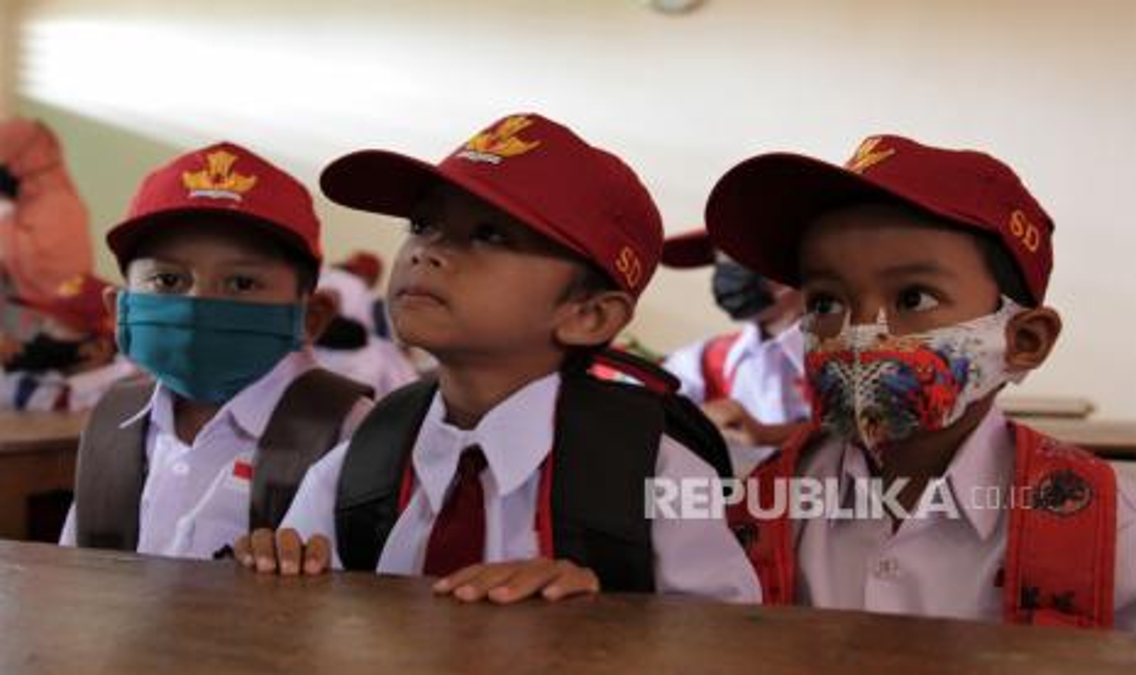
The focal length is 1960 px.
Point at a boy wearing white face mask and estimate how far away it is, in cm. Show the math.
Pixel: (922, 397)
Edge pixels: (844, 167), (1010, 622)
Size in pixels = sqrt((1010 - 844)**2 + (622 - 167)**2) = 484 px
Real size ~ 34.7 cm
Distance = focal length * real size / size in pixels = 1960 * 34.7 / 484 = 140.5 cm
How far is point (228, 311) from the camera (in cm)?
168.6
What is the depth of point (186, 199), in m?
1.698
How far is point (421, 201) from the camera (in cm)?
147.7
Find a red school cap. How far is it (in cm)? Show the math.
Pixel: (875, 174)
Edge pixels: (709, 201), (1039, 204)
Size in pixels = sqrt((1039 - 709)**2 + (204 - 201)**2) = 330 px
Real size ~ 24.0 cm
Distance = focal length * real size / size in pixels = 1960 * 24.0 / 330 = 142.5 cm
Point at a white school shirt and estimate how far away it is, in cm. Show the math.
Pixel: (516, 497)
Edge pixels: (311, 468), (736, 541)
Size in pixels = sqrt((736 - 311)**2 + (541 - 468)**2) = 431 px
Real size ~ 30.2 cm
Distance = focal length * real size / size in pixels = 1960 * 30.2 / 431 = 137.3 cm
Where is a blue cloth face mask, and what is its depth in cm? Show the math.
Pixel: (206, 341)
Edge pixels: (118, 336), (299, 346)
Size in pixels = sqrt((299 - 118)**2 + (346 - 336)**2) = 181 px
Real size ~ 15.6 cm
Distance = focal length * real size / size in pixels = 1960 * 15.6 / 181 = 168.9 cm
